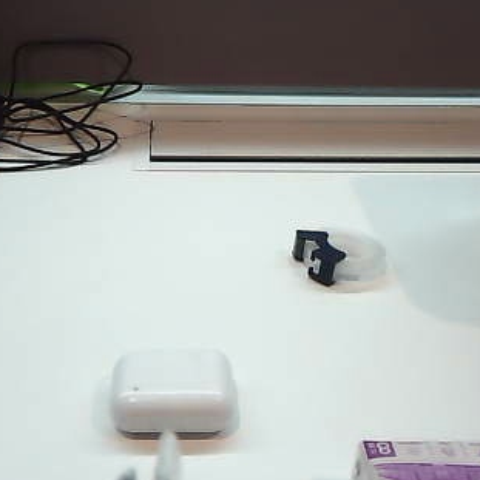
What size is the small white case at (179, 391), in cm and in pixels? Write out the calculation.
Actual span ~ 5.5 cm
Edges: (111, 391), (235, 391)
Span in pixels = 235 - 111 = 124 px
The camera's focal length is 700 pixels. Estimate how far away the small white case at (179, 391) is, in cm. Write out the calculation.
Depth = focal length * actual span / span in pixels = 700 * 5.5 / 124 = 31.0 cm
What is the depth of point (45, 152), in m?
0.578
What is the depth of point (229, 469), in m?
0.297
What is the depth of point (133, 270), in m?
0.427
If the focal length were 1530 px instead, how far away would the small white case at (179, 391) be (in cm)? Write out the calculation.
Depth = focal length * actual span / span in pixels = 1530 * 5.5 / 124 = 67.9 cm
